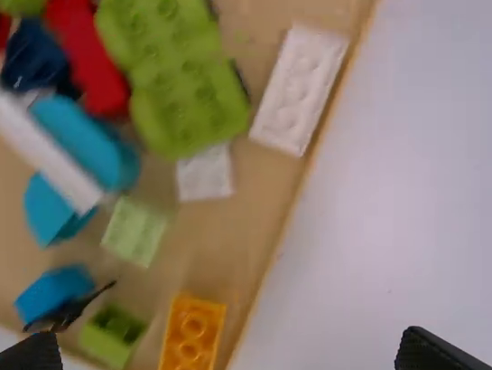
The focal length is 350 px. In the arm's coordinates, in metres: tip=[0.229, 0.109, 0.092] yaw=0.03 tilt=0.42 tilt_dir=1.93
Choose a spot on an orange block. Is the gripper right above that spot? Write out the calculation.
Orange block: pixel (195, 320)
Going straight down, the gripper lands at: (259, 264)
Error right in the image ~ -0.037 m
Error up in the image ~ -0.032 m
Image right, in the arm's axes = (cos(yaw), sin(yaw)) = (cos(0.03), sin(0.03)) = (1.000, 0.030)
Image up, in the arm's axes = (-sin(yaw), cos(yaw)) = (-0.030, 1.000)
Move = error right * image right + error up * image up = -0.037 * (1.000, 0.030) + (-0.032) * (-0.030, 1.000) = (-0.036, -0.033) m
Goal = tip + move = (0.229, 0.109) + (-0.036, -0.033) = (0.193, 0.076) m
Length of the move = sqrt((-0.036)**2 + (-0.033)**2) = 0.049 m
Lined up (within 0.02 m)? 0.049 >= 0.02, so no
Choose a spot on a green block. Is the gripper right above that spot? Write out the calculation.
Green block: pixel (108, 336)
Going straight down, the gripper lands at: (259, 264)
Error right in the image ~ -0.087 m
Error up in the image ~ -0.040 m
Image right, in the arm's axes = (cos(yaw), sin(yaw)) = (cos(0.03), sin(0.03)) = (1.000, 0.030)
Image up, in the arm's axes = (-sin(yaw), cos(yaw)) = (-0.030, 1.000)
Move = error right * image right + error up * image up = -0.087 * (1.000, 0.030) + (-0.040) * (-0.030, 1.000) = (-0.086, -0.043) m
Goal = tip + move = (0.229, 0.109) + (-0.086, -0.043) = (0.143, 0.066) m
Length of the move = sqrt((-0.086)**2 + (-0.043)**2) = 0.096 m
Lined up (within 0.02 m)? 0.096 >= 0.02, so no
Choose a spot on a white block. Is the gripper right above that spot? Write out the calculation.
White block: pixel (311, 54)
Going straight down, the gripper lands at: (259, 264)
Error right in the image ~ 0.031 m
Error up in the image ~ 0.117 m
Image right, in the arm's axes = (cos(yaw), sin(yaw)) = (cos(0.03), sin(0.03)) = (1.000, 0.030)
Image up, in the arm's axes = (-sin(yaw), cos(yaw)) = (-0.030, 1.000)
Move = error right * image right + error up * image up = 0.031 * (1.000, 0.030) + 0.117 * (-0.030, 1.000) = (0.027, 0.118) m
Goal = tip + move = (0.229, 0.109) + (0.027, 0.118) = (0.256, 0.227) m
Length of the move = sqrt(0.027**2 + 0.118**2) = 0.121 m
Lined up (within 0.02 m)? 0.121 >= 0.02, so no
